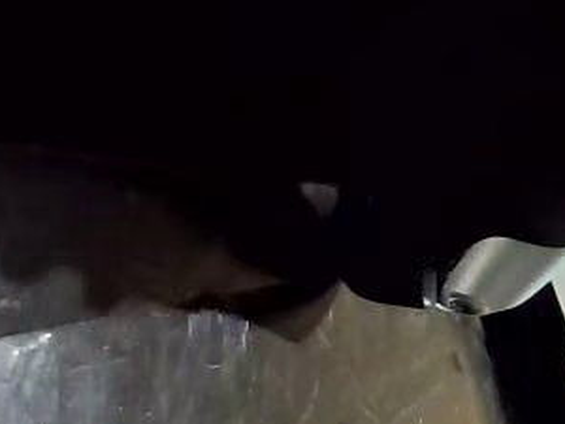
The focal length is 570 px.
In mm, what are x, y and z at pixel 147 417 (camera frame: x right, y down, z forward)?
(-26, 39, 102)

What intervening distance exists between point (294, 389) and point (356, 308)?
33mm

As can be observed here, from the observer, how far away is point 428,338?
0.157 meters

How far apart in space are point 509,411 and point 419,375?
75mm

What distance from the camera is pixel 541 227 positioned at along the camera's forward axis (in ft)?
0.234

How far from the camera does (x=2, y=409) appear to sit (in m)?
0.105

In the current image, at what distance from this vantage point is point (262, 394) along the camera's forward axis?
0.107m

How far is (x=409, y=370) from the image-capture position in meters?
0.141

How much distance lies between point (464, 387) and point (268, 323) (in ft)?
0.253

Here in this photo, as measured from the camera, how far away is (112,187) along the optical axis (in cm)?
12.9

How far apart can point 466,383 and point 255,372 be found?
0.084 m

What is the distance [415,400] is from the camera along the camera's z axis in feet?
0.450

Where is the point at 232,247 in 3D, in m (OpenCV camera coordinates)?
(-0.014, 0.010, 0.157)

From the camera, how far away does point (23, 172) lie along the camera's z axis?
0.117 m

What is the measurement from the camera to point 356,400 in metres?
0.120

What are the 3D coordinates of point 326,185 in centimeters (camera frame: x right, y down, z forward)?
(0.8, -0.4, 10.5)

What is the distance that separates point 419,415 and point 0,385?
96mm

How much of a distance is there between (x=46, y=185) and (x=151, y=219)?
2.6 cm
